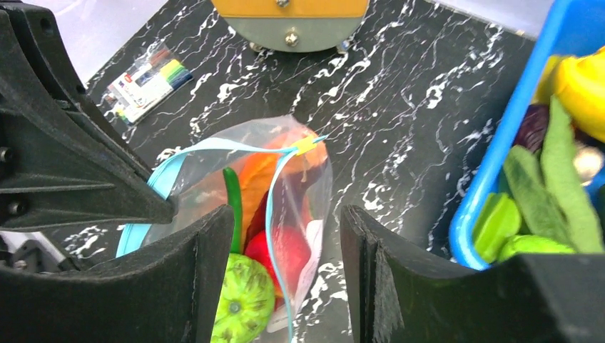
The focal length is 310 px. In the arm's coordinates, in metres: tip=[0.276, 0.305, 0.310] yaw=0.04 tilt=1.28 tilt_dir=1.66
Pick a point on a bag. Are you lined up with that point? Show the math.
Bag: pixel (286, 210)
Where the gripper would land, going straight down: (327, 271)
Error right in the picture: about -0.013 m
Error up in the picture: about 0.020 m
Picture right, in the arm's axes = (cos(yaw), sin(yaw)) = (cos(0.04), sin(0.04)) = (0.999, 0.040)
Picture up, in the arm's axes = (-sin(yaw), cos(yaw)) = (-0.040, 0.999)
Move = error right * picture right + error up * picture up = -0.013 * (0.999, 0.040) + 0.020 * (-0.040, 0.999) = (-0.014, 0.019) m
New position = tip + move = (0.276, 0.305) + (-0.014, 0.019) = (0.262, 0.324) m
Length of the move = sqrt((-0.014)^2 + 0.019^2) = 0.024 m
Lined up (within 0.02 m)? 0.024 >= 0.02, so no
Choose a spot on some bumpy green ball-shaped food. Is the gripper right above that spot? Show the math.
Bumpy green ball-shaped food: pixel (246, 301)
Where the gripper would land, going straight down: (327, 271)
Error right in the picture: about -0.053 m
Error up in the picture: about -0.040 m
Picture right, in the arm's axes = (cos(yaw), sin(yaw)) = (cos(0.04), sin(0.04)) = (0.999, 0.040)
Picture up, in the arm's axes = (-sin(yaw), cos(yaw)) = (-0.040, 0.999)
Move = error right * picture right + error up * picture up = -0.053 * (0.999, 0.040) + (-0.040) * (-0.040, 0.999) = (-0.051, -0.042) m
New position = tip + move = (0.276, 0.305) + (-0.051, -0.042) = (0.225, 0.263) m
Length of the move = sqrt((-0.051)^2 + (-0.042)^2) = 0.066 m
Lined up (within 0.02 m)? 0.066 >= 0.02, so no
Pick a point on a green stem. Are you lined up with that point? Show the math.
Green stem: pixel (230, 175)
Where the gripper would land, going straight down: (327, 271)
Error right in the picture: about -0.049 m
Error up in the picture: about 0.041 m
Picture right, in the arm's axes = (cos(yaw), sin(yaw)) = (cos(0.04), sin(0.04)) = (0.999, 0.040)
Picture up, in the arm's axes = (-sin(yaw), cos(yaw)) = (-0.040, 0.999)
Move = error right * picture right + error up * picture up = -0.049 * (0.999, 0.040) + 0.041 * (-0.040, 0.999) = (-0.051, 0.039) m
New position = tip + move = (0.276, 0.305) + (-0.051, 0.039) = (0.225, 0.344) m
Length of the move = sqrt((-0.051)^2 + 0.039^2) = 0.064 m
Lined up (within 0.02 m)? 0.064 >= 0.02, so no
